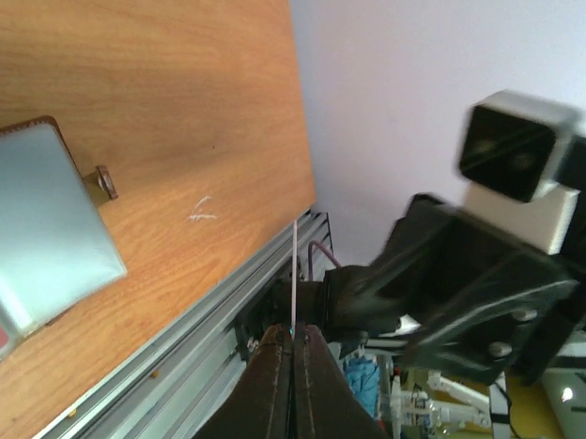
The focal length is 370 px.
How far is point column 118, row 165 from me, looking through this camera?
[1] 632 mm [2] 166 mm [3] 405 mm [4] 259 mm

4

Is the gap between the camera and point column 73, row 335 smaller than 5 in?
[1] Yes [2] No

2

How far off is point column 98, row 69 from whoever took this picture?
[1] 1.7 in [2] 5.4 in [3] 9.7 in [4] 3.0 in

3

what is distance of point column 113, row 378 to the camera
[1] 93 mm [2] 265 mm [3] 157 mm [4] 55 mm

2

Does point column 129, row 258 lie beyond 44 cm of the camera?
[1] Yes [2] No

2

